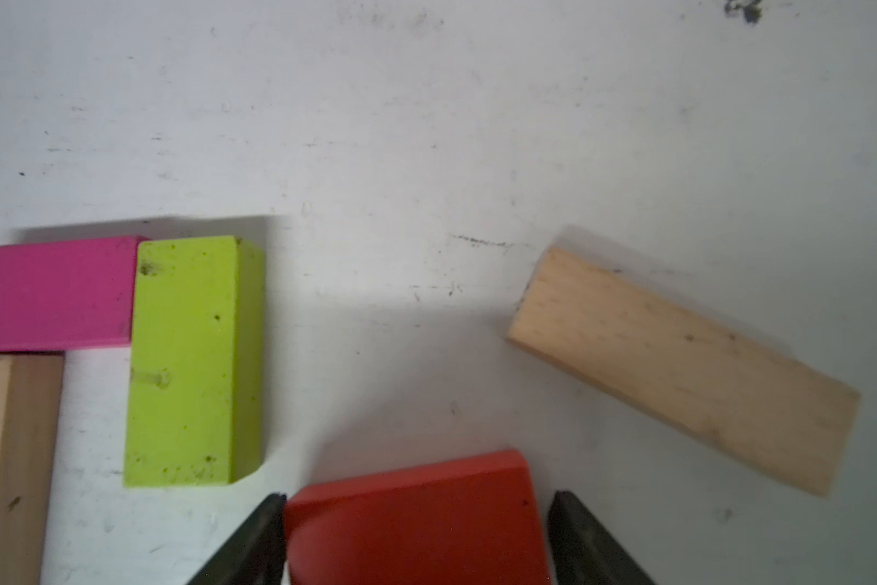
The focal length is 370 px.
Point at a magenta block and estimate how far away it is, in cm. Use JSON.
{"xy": [37, 293], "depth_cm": 10.3}
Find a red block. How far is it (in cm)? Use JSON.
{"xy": [416, 546], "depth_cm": 8.1}
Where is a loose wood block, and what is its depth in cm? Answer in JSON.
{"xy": [686, 369], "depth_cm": 8.8}
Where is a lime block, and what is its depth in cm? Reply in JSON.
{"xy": [194, 358], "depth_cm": 9.7}
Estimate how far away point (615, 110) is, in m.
0.111
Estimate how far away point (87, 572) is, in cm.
10.5
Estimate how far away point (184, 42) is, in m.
0.125
